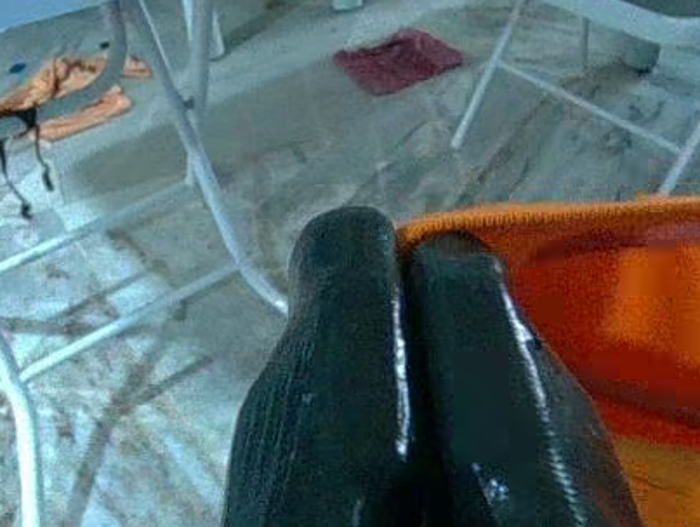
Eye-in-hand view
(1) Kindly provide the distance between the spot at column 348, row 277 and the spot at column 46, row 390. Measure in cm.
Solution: I get 106.9 cm.
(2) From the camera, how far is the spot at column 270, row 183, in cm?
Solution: Somewhere near 133.0 cm.
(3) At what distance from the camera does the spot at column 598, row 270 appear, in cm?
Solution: Estimated at 11.2 cm.
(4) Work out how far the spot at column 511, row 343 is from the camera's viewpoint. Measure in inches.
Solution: The depth is 2.7 in.
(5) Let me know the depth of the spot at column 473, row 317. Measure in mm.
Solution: About 73 mm from the camera.
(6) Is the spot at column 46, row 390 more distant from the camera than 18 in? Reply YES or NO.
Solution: YES.
